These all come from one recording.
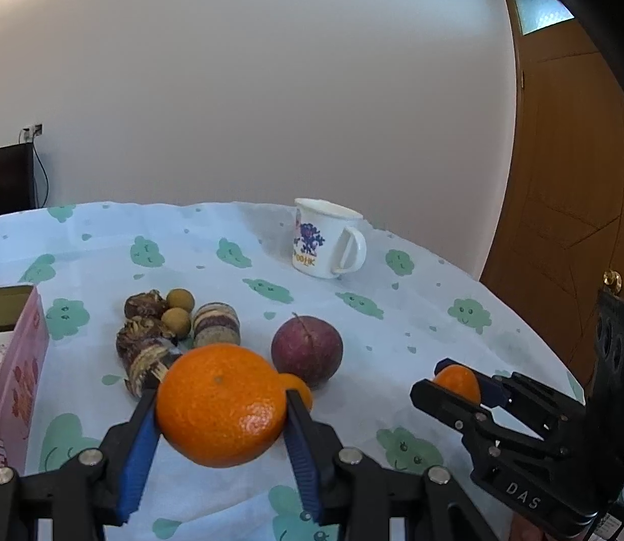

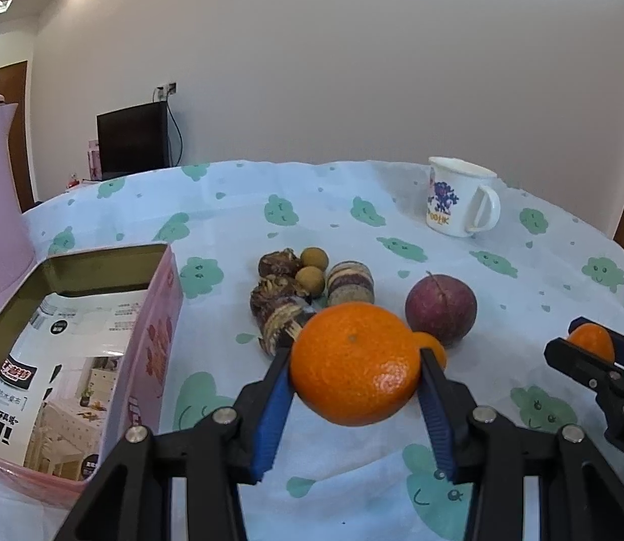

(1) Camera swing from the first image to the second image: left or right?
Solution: left
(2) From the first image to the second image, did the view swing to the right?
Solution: no
